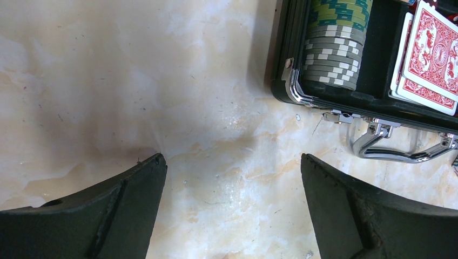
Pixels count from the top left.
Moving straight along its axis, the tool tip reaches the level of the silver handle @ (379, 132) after 0.036 m.
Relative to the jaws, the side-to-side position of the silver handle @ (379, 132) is 0.117 m right.
